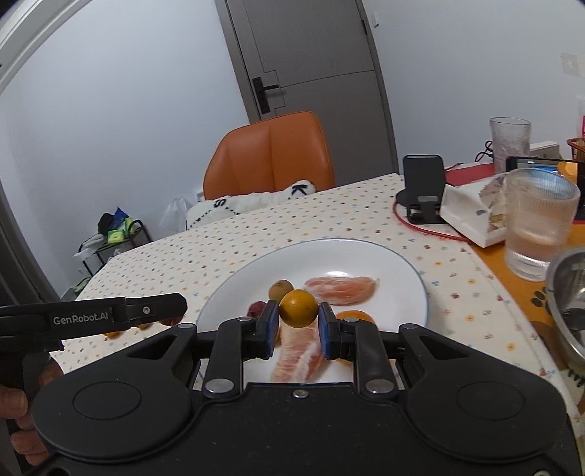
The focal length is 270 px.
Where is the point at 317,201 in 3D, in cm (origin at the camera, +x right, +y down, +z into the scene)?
(3.1, -7.7, 51.5)

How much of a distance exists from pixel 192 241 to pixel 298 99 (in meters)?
1.347

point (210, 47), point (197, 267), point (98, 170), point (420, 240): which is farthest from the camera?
point (98, 170)

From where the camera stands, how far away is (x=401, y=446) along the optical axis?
0.124 feet

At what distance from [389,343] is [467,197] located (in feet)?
0.844

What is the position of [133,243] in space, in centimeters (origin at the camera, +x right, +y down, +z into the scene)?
(-117.5, 1.2, 166.6)

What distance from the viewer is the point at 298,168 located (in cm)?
78.4

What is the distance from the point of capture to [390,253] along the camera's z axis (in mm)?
256

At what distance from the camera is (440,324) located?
21.0 centimetres

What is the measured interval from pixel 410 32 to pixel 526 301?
1295 mm

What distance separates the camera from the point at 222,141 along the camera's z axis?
885 millimetres

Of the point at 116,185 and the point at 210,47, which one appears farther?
the point at 116,185

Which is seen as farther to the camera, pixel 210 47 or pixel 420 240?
pixel 210 47

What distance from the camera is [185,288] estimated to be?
367 millimetres

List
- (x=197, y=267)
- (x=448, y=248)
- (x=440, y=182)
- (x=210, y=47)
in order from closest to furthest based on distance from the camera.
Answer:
(x=448, y=248)
(x=440, y=182)
(x=197, y=267)
(x=210, y=47)

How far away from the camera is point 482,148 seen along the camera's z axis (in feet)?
2.634

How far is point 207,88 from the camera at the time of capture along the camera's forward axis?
4.727ft

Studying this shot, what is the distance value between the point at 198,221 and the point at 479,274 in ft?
2.615

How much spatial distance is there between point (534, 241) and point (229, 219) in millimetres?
526

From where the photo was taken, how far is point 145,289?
396mm

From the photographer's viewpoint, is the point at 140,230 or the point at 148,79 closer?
the point at 148,79

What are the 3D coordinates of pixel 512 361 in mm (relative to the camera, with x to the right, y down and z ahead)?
(165, 92, 149)

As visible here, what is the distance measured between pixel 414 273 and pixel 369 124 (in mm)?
1637
